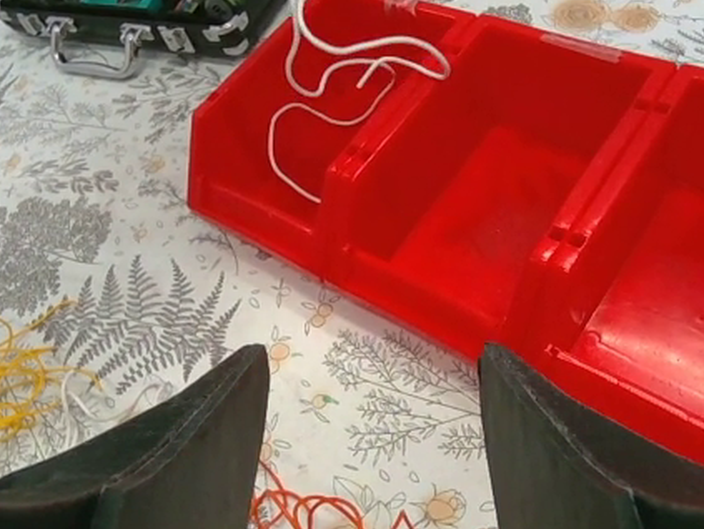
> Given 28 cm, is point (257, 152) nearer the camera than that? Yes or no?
no
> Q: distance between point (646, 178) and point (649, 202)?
approx. 3.5 cm
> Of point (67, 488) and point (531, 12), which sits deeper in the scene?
point (531, 12)
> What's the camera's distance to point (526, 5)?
approx. 50.3 cm
